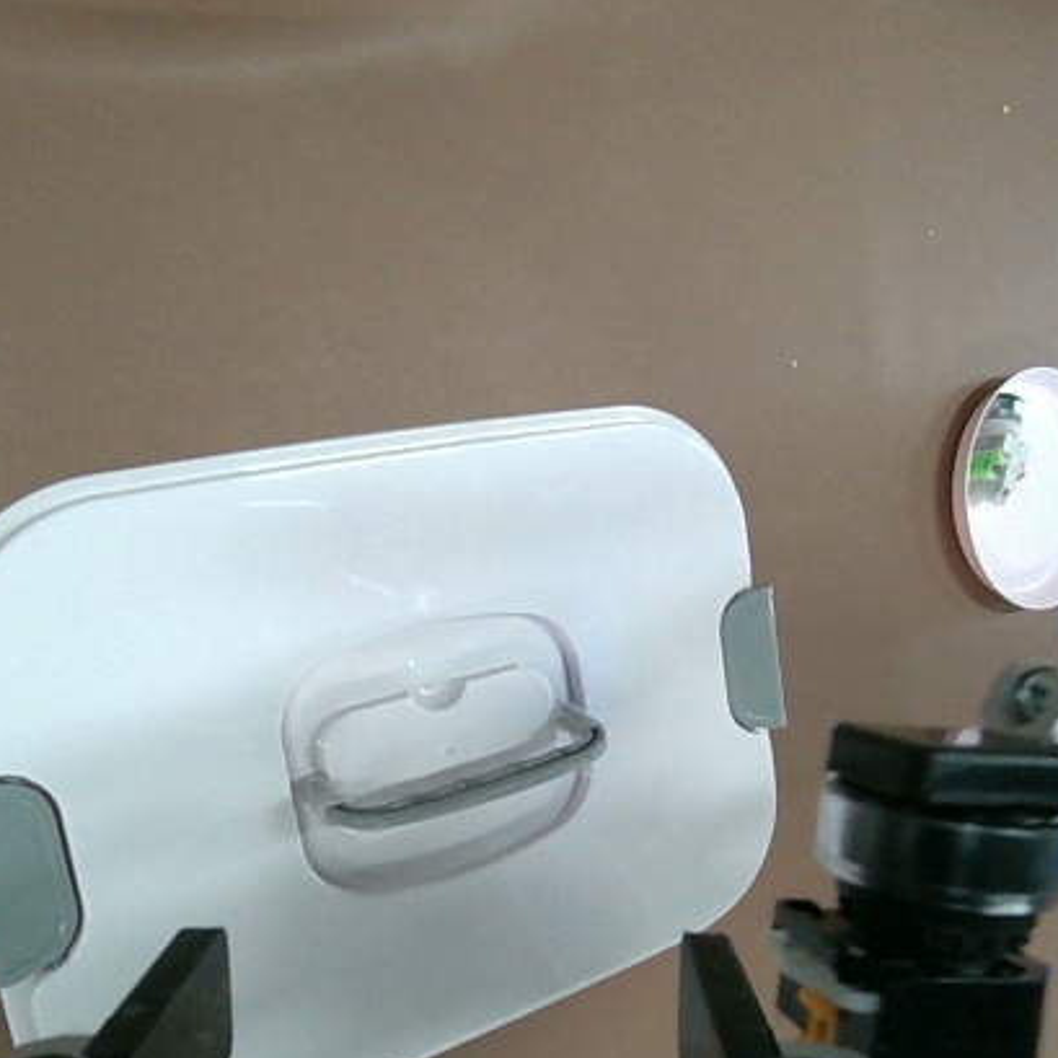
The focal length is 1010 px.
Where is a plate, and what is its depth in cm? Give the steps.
Pixel: (1033, 485)
Edge pixels: (1034, 368), (1034, 609)
Size in the image = 609 - 368 = 241 px
Physical size ≈ 18.4 cm
Depth = focal length · physical size / size in the image = 1010 · 18.4 / 241 = 77.1 cm
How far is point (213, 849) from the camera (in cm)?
34.3
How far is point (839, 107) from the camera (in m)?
0.666
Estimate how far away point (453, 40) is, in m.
0.529
